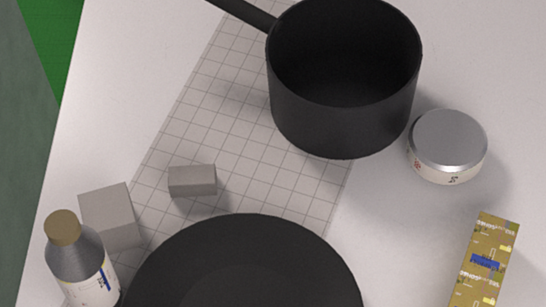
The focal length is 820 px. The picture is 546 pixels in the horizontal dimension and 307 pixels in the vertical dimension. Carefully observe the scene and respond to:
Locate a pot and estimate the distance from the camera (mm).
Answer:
(328,65), 995 mm

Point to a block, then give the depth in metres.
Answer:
[192, 181], 0.881 metres

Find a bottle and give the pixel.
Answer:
(81, 267)

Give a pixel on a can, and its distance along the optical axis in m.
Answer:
(446, 146), 0.885 m

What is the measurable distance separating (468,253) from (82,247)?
367 mm

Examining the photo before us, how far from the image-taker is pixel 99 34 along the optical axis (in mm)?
1042

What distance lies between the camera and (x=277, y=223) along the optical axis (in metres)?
0.854

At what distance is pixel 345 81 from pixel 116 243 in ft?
1.088

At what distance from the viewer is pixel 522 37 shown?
3.335 feet

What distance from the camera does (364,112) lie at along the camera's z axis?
0.848 m

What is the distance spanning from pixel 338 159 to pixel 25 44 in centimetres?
89.8

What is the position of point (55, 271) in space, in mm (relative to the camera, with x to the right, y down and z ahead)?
(-194, 105, 734)

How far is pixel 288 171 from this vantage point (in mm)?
915

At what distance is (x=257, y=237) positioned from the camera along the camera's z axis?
0.853 m

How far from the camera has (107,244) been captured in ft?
2.768

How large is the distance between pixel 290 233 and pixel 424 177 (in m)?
0.164

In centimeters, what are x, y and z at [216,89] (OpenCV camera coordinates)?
(-6.8, -7.6, 98.4)

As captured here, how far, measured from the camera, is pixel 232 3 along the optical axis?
3.023 ft
